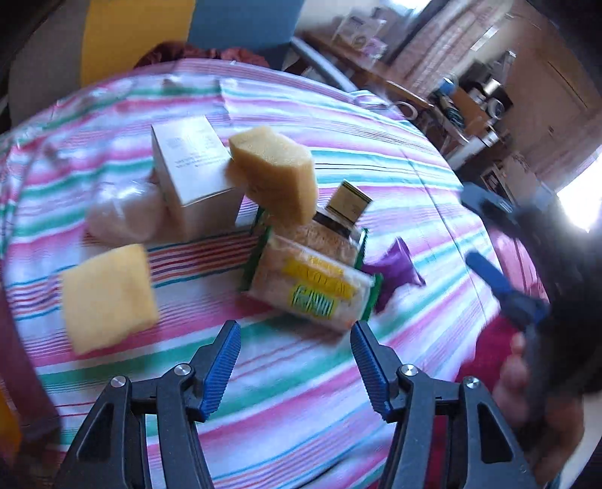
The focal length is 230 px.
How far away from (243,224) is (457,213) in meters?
0.45

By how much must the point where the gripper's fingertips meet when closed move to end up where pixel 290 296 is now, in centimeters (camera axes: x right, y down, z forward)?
(-0.4, -1.0, 3.9)

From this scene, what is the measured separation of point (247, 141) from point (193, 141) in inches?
1.89

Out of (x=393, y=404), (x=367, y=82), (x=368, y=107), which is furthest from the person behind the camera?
(x=367, y=82)

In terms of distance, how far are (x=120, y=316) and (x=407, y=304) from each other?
0.866 ft

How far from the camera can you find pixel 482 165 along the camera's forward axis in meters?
1.64

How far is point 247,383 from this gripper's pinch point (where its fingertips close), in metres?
0.07

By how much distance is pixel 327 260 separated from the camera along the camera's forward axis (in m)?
0.18

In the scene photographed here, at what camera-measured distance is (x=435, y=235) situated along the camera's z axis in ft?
1.05

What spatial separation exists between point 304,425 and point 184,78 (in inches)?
16.88

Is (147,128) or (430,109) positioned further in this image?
(430,109)

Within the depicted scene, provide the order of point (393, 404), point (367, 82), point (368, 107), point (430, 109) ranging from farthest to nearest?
point (430, 109) → point (367, 82) → point (368, 107) → point (393, 404)

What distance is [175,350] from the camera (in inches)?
5.44

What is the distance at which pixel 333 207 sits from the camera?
188 millimetres

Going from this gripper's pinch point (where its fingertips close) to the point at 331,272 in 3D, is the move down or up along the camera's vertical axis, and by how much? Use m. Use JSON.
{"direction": "up", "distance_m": 0.027}

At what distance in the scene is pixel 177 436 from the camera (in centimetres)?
4.3

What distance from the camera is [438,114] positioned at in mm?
1113

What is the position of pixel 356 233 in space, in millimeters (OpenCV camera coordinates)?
(57, -28, 211)

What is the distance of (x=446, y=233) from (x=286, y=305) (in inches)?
12.93

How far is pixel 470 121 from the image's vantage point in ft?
4.00

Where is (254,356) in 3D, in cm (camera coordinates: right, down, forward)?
(-3.1, 6.9, 15.8)

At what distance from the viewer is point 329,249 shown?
19.9 centimetres

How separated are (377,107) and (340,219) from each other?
49.7 centimetres

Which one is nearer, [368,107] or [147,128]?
[147,128]

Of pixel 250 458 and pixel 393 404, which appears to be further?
pixel 250 458

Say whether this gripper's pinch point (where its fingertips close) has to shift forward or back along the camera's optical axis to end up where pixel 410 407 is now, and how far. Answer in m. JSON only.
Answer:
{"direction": "back", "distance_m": 0.076}

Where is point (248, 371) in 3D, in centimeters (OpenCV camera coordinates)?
(-3.4, 7.8, 15.2)
